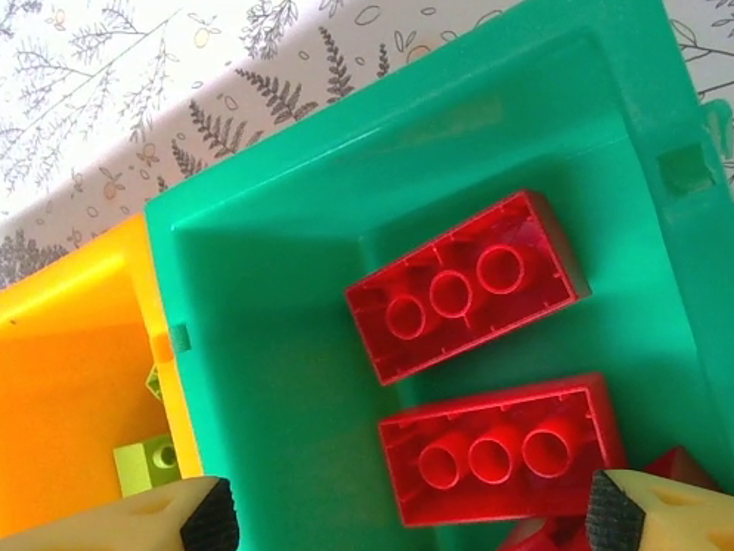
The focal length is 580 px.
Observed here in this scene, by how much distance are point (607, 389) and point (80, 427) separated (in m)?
0.19

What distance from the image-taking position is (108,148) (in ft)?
0.93

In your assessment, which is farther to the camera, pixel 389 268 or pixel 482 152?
pixel 389 268

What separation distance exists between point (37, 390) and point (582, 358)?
192 millimetres

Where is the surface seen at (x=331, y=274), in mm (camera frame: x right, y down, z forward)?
(-11, 0, 177)

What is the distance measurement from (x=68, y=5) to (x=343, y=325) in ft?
0.79

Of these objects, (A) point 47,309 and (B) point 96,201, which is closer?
(A) point 47,309

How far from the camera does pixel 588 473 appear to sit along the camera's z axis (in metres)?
0.14

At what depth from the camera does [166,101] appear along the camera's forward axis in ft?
0.85

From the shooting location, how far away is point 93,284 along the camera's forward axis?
0.549 feet

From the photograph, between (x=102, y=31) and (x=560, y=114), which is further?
(x=102, y=31)

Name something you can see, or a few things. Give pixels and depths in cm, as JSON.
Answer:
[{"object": "green bin", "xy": [417, 118], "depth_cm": 10.5}]

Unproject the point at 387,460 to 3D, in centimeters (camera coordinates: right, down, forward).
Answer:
(0.6, 5.4, 16.9)

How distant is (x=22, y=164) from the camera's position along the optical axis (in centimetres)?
32.7

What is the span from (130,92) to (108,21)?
3.8cm

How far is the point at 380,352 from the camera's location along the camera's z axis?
171mm

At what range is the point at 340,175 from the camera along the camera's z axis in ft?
0.42

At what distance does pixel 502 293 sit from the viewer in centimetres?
14.8
